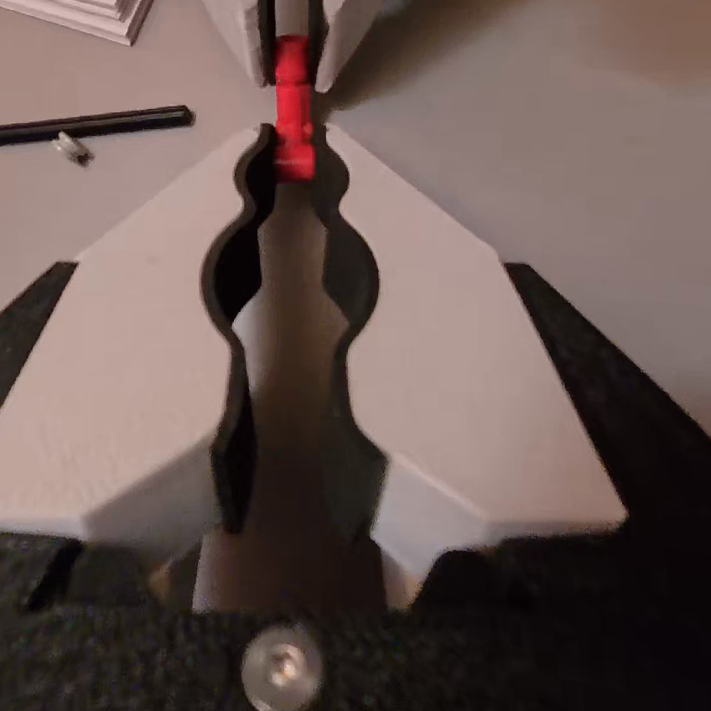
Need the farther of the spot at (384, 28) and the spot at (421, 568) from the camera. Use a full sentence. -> As for the spot at (384, 28) and the spot at (421, 568), the farther away is the spot at (384, 28).
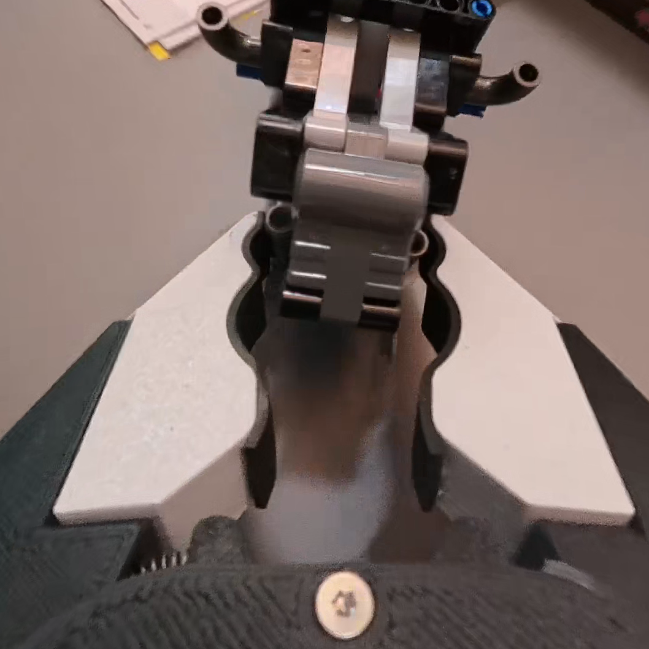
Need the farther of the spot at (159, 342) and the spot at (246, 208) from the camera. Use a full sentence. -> As for the spot at (159, 342) and the spot at (246, 208), the farther away is the spot at (246, 208).
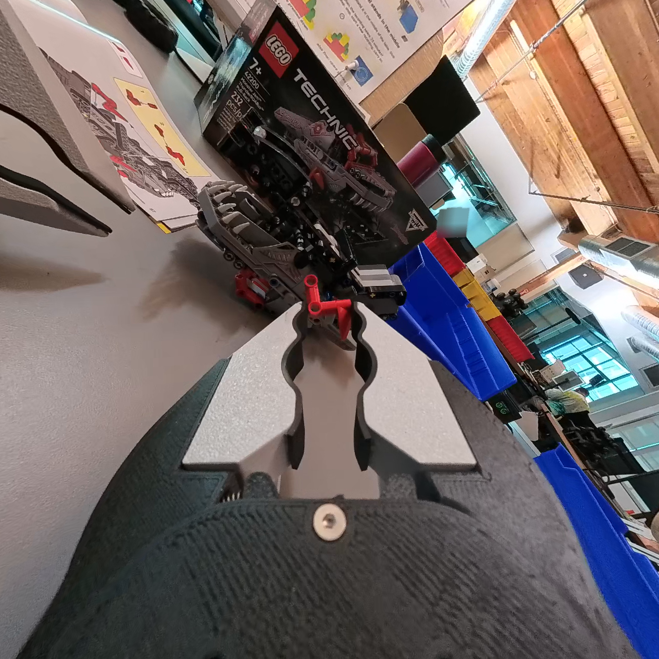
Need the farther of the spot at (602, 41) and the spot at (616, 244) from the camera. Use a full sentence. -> As for the spot at (602, 41) and the spot at (616, 244), the farther away is the spot at (616, 244).
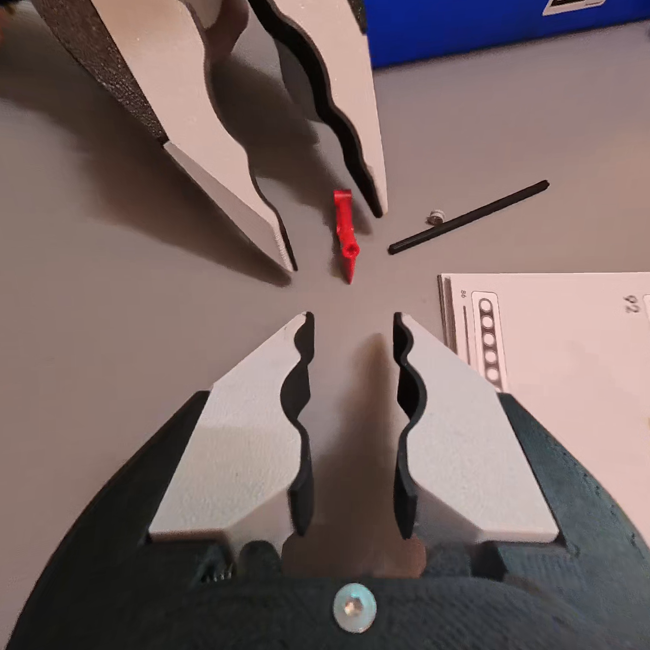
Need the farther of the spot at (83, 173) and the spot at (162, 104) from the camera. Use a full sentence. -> As for the spot at (83, 173) and the spot at (162, 104), the farther away is the spot at (83, 173).
